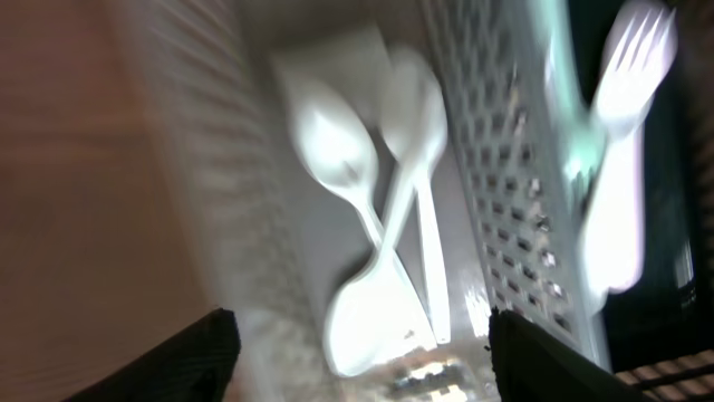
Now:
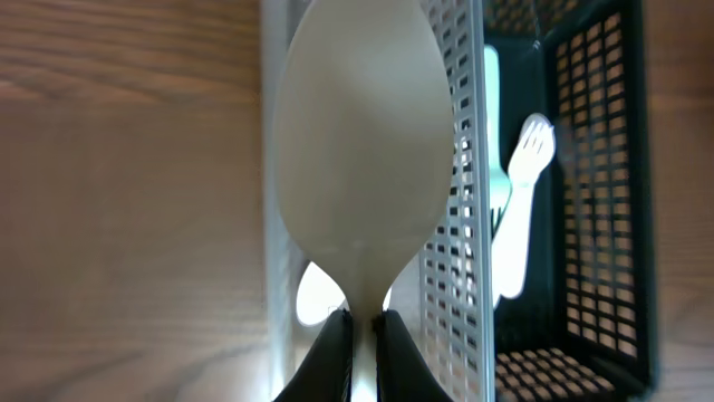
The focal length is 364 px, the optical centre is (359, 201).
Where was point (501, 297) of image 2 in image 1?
[608, 292]
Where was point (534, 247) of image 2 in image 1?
[652, 211]
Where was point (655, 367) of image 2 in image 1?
out of view
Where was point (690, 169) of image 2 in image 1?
out of view
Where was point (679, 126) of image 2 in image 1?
out of view
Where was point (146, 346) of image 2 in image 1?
out of view
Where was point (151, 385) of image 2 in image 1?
out of view
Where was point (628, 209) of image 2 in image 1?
out of view
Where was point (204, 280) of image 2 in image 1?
hidden
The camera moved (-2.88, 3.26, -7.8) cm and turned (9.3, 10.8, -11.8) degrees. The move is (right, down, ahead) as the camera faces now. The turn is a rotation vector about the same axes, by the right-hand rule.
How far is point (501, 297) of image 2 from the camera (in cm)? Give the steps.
Same point in image 1: (608, 292)
Lens distortion: small
With the camera's turn undone = (608, 292) rotated by (-9.3, -10.8, 11.8) degrees = (502, 387)
Shift in y = 387 − 297 = 90 px
Pixels from centre = 387 − 201 = 186 px
Depth = (focal length × move down − pixels from centre × move ahead) ÷ shift = (364 × 3.26 − 186 × (-7.8)) ÷ 90 = (1186.64 − (-1450.8)) ÷ 90 = 2637.44 ÷ 90 = 29.3 cm
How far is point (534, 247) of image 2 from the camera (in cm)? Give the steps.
Same point in image 1: (652, 211)
Lens distortion: small
With the camera's turn undone = (652, 211) rotated by (-9.3, -10.8, 11.8) degrees = (547, 314)
Shift in y = 314 − 247 = 67 px
Pixels from centre = 314 − 201 = 113 px
Depth = (focal length × move down − pixels from centre × move ahead) ÷ shift = (364 × 3.26 − 113 × (-7.8)) ÷ 67 = (1186.64 − (-881.4)) ÷ 67 = 2068.04 ÷ 67 = 30.9 cm
